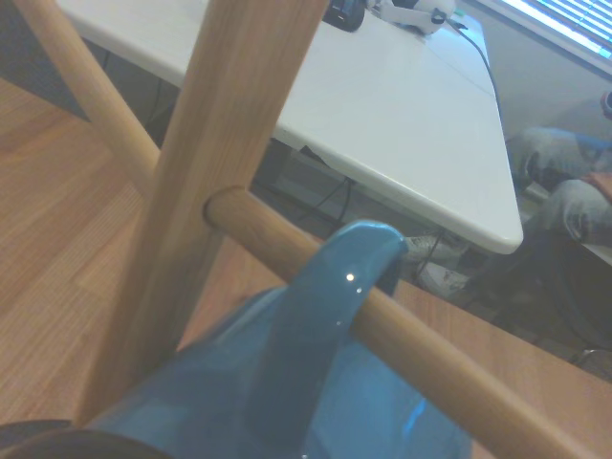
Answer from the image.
Does the gap between the lens and pixel column 586, row 48 exceed 100 centimeters? (yes/no) -> yes
What's the distance from my viewpoint to the peg at column 382, row 336? -> 12.4 centimeters
Does the gap between the lens and pixel column 168, row 184 exceed 14 centimeters? (yes/no) -> no
Is pixel column 557, row 181 set back farther from the camera than pixel column 53, row 125? (yes/no) -> yes
Distance, the peg at column 382, row 336 to pixel column 53, row 125? -> 43.9 centimeters
Guess how far pixel column 455, row 267 is from the lens. -> 202.8 centimeters
What depth does the camera see pixel column 135, row 54 at? -> 64.5 centimeters
Depth reading at pixel column 155, row 24? -> 70.7 centimeters
